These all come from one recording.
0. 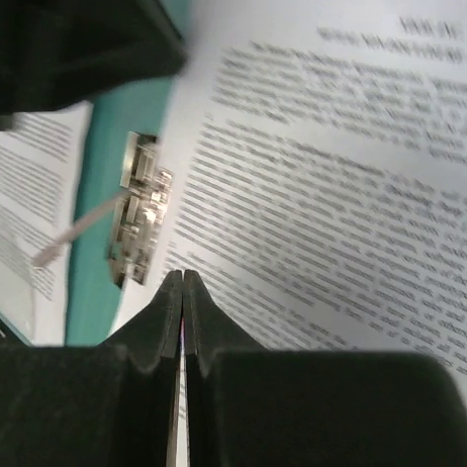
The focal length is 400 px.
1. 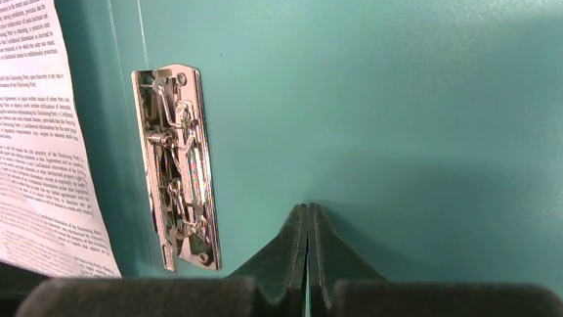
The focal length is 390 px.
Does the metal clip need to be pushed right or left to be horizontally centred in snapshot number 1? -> right
